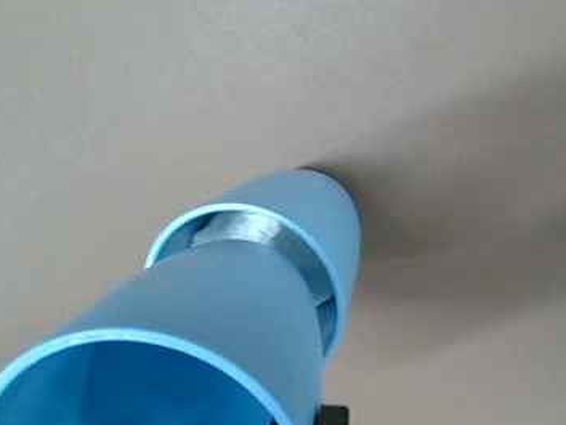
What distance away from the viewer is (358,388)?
35.6cm

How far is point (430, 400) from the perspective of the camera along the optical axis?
1.133ft

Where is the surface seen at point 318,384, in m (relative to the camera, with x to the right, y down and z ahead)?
(0.010, 0.045, 0.164)

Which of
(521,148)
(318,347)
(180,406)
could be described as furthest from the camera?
(521,148)

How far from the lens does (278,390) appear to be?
13.5 cm

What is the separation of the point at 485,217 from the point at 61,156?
0.236 meters

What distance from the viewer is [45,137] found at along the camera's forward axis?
36.5cm

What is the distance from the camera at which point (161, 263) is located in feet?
0.587

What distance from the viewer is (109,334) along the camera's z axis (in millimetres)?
135

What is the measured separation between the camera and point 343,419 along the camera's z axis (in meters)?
0.147

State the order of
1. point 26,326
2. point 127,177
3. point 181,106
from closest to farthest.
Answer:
point 181,106, point 127,177, point 26,326

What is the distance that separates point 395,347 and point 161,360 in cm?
16.4

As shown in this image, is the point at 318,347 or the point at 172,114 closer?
the point at 318,347

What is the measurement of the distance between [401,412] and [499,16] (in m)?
0.222

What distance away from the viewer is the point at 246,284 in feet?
0.544

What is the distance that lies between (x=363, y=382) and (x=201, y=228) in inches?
6.60

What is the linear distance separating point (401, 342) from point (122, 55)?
0.215 metres

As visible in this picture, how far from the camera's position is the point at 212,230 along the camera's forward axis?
233 millimetres

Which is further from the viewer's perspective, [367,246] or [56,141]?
[56,141]

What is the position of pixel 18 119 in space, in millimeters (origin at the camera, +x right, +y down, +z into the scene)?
(-147, -52, 367)

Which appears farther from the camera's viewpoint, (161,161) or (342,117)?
(161,161)

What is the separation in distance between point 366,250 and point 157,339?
0.208m

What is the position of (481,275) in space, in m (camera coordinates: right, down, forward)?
(0.104, 0.033, 0.316)
